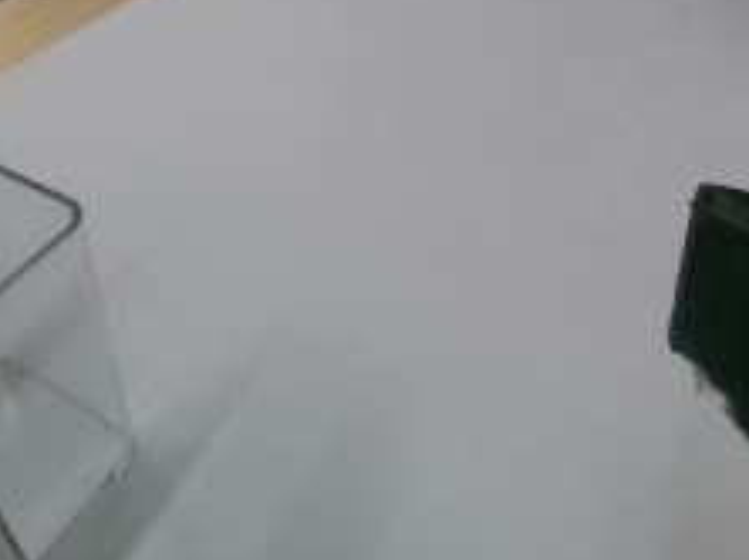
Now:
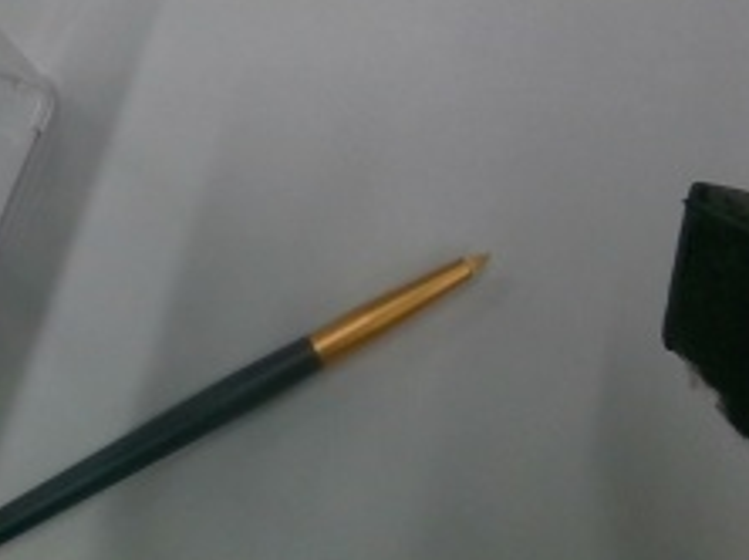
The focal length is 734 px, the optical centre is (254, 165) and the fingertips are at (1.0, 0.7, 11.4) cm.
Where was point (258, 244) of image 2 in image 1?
out of view
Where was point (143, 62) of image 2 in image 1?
[218, 436]
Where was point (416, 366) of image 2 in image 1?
out of view
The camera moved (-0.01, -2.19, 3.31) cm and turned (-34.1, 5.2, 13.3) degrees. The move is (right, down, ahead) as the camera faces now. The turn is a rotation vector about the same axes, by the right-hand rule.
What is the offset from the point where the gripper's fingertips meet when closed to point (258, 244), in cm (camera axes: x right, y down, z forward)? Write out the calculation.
In image 1: out of view, so can't triangulate
Depth by eye ≈ 15.9 cm
Right of the camera = (x − centre x) × depth ÷ focal length = (258 − 254) × 15.9 ÷ 734 = 0.1 cm
Down from the camera = (y − centre y) × depth ÷ focal length = (244 − 165) × 15.9 ÷ 734 = 1.7 cm
Offset = (right, down, depth) − fingertips = (0.1, 1.7, 15.9) − (1.0, 0.7, 11.4) = (-0.9, 1.0, 4.5) cm
If I closed now, would that point be between the fingertips? no
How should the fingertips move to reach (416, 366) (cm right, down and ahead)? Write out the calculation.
In image 1: out of view, so can't triangulate
Depth by eye ≈ 15.0 cm
Right of the camera = (x − centre x) × depth ÷ focal length = (416 − 254) × 15.0 ÷ 734 = 3.3 cm
Down from the camera = (y − centre y) × depth ÷ focal length = (366 − 165) × 15.0 ÷ 734 = 4.1 cm
Offset = (right, down, depth) − fingertips = (3.3, 4.1, 15.0) − (1.0, 0.7, 11.4) = (2.3, 3.4, 3.6) cm
If I closed now, would that point be between the fingertips? no
